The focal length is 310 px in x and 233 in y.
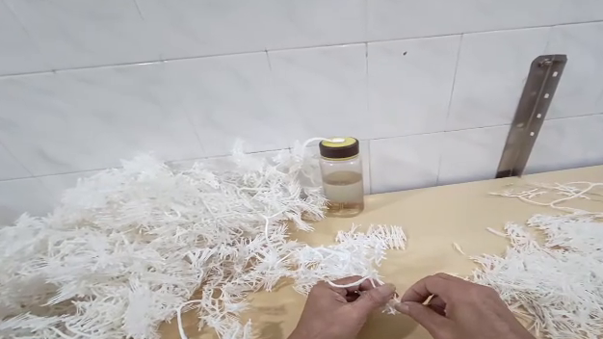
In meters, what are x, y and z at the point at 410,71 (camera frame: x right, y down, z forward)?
(0.178, -0.207, 0.515)

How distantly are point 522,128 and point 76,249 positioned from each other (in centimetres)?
75.2

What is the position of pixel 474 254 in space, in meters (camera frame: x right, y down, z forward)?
(0.258, 0.167, 0.416)

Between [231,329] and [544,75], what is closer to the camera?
[231,329]

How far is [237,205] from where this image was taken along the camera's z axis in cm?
47.2

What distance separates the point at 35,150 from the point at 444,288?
2.170 ft

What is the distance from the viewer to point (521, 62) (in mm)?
512

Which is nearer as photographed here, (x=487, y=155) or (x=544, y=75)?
(x=544, y=75)

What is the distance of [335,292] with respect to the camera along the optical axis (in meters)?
0.31

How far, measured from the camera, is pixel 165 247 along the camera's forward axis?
38.9cm

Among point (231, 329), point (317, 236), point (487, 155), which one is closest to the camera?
point (231, 329)

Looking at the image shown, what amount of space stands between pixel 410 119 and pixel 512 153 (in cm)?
24.7

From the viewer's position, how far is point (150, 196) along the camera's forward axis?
40.0cm

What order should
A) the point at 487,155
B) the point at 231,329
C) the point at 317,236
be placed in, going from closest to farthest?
1. the point at 231,329
2. the point at 317,236
3. the point at 487,155

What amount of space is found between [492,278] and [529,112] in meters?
0.42

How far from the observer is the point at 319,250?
35.9 centimetres

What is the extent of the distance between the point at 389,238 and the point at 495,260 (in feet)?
0.51

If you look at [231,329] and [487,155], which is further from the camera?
[487,155]

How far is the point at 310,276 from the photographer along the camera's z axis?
0.35 m

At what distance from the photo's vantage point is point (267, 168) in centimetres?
53.1

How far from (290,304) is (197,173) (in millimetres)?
312

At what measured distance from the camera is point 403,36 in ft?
1.59

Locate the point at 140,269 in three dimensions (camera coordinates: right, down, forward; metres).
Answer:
(-0.185, 0.154, 0.350)
